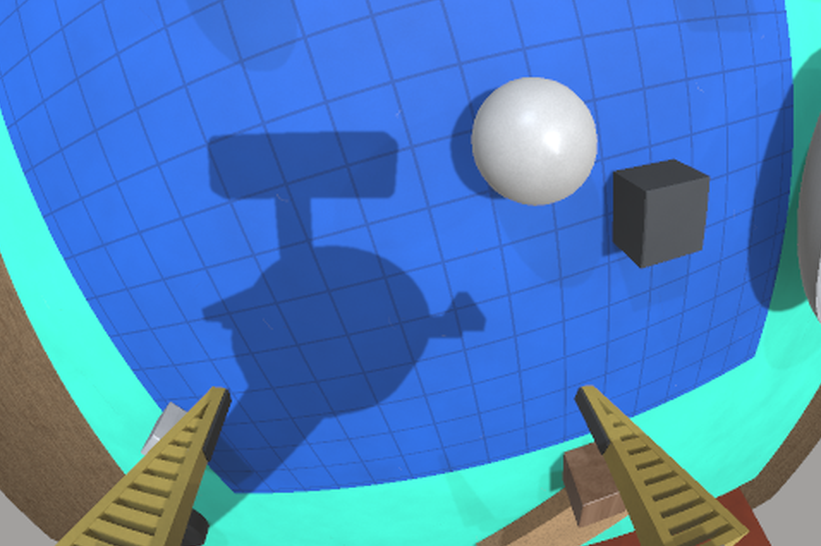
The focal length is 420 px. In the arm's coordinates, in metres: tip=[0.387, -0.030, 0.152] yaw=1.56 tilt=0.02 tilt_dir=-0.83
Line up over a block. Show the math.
Block: pixel (660, 212)
Going straight down, the gripper lands at: (397, 237)
Gap right in the picture ≈ 0.106 m
Gap up in the picture ≈ 0.027 m
Picture right, in the arm's axes = (cos(yaw), sin(yaw)) = (cos(1.56), sin(1.56)) = (0.011, 1.000)
Picture up, in the arm's axes = (-sin(yaw), cos(yaw)) = (-1.000, 0.011)
Move = gap right × picture right + gap up × picture up = 0.106 × (0.011, 1.000) + 0.027 × (-1.000, 0.011) = (-0.026, 0.106) m
Goal = tip + move = (0.387, -0.030) + (-0.026, 0.106) = (0.361, 0.076) m
Length of the move = √((-0.026)² + 0.106²) = 0.109 m
Lined up before the move (within 0.02 m)? 0.109 ≥ 0.02, so no
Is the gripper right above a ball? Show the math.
Ball: pixel (535, 141)
Going straight down, the gripper lands at: (397, 237)
Gap right in the picture ≈ 0.037 m
Gap up in the picture ≈ 0.053 m
Picture right, in the arm's axes = (cos(yaw), sin(yaw)) = (cos(1.56), sin(1.56)) = (0.011, 1.000)
Picture up, in the arm's axes = (-sin(yaw), cos(yaw)) = (-1.000, 0.011)
Move = gap right × picture right + gap up × picture up = 0.037 × (0.011, 1.000) + 0.053 × (-1.000, 0.011) = (-0.053, 0.038) m
Goal = tip + move = (0.387, -0.030) + (-0.053, 0.038) = (0.334, 0.008) m
Length of the move = √((-0.053)² + 0.038²) = 0.065 m
Lined up (within 0.02 m)? 0.065 ≥ 0.02, so no
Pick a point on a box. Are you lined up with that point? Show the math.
Box: pixel (541, 534)
Going straight down, the gripper lands at: (397, 237)
Gap right in the picture ≈ 0.141 m
Gap up in the picture ≈ -0.272 m
Picture right, in the arm's axes = (cos(yaw), sin(yaw)) = (cos(1.56), sin(1.56)) = (0.011, 1.000)
Picture up, in the arm's axes = (-sin(yaw), cos(yaw)) = (-1.000, 0.011)
Move = gap right × picture right + gap up × picture up = 0.141 × (0.011, 1.000) + (-0.272) × (-1.000, 0.011) = (0.274, 0.138) m
Goal = tip + move = (0.387, -0.030) + (0.274, 0.138) = (0.661, 0.108) m
Length of the move = √(0.274² + 0.138²) = 0.307 m
Lined up (within 0.02 m)? 0.307 ≥ 0.02, so no
